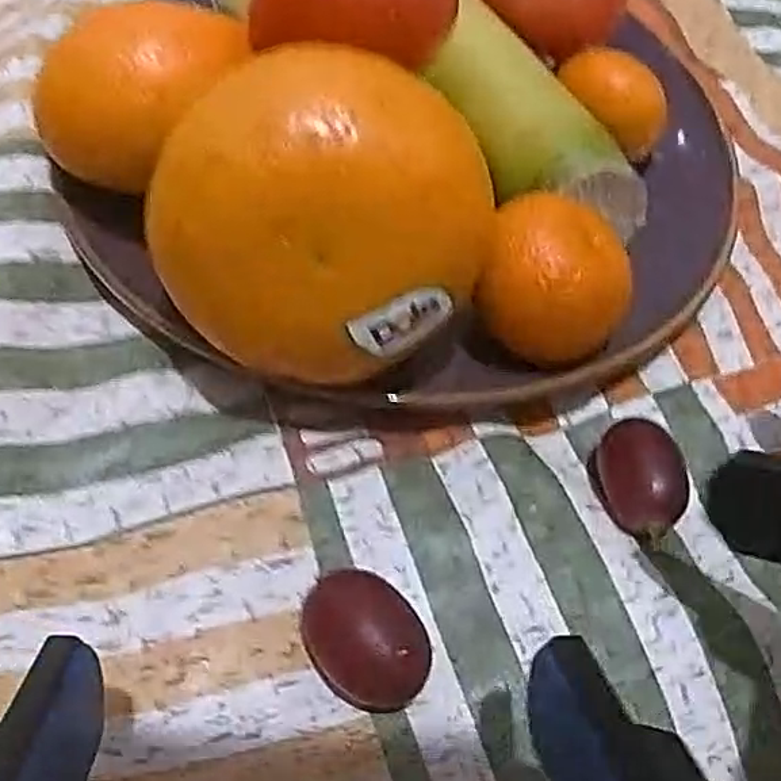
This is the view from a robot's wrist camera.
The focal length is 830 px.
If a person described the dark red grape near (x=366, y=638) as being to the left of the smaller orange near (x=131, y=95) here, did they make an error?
yes
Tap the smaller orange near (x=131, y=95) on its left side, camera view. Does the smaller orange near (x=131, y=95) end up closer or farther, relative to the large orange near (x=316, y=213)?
closer
